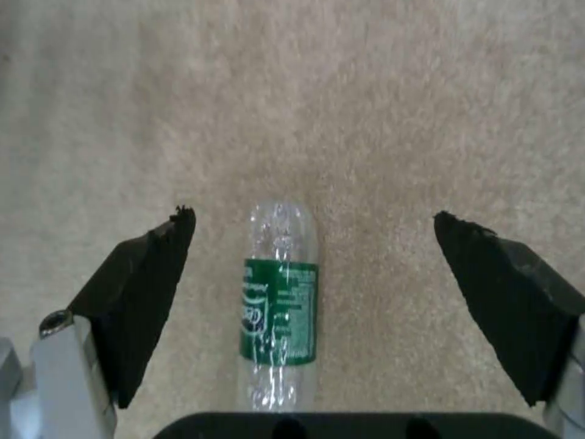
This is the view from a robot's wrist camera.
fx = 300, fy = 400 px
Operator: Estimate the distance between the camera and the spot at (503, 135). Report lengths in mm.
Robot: 259 millimeters.
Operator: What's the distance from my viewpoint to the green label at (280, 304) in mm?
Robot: 202 millimeters.
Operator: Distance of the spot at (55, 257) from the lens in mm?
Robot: 301 millimeters.
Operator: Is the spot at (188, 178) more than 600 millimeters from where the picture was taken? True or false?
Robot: False.
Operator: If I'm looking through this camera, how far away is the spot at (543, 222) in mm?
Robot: 243 millimeters.
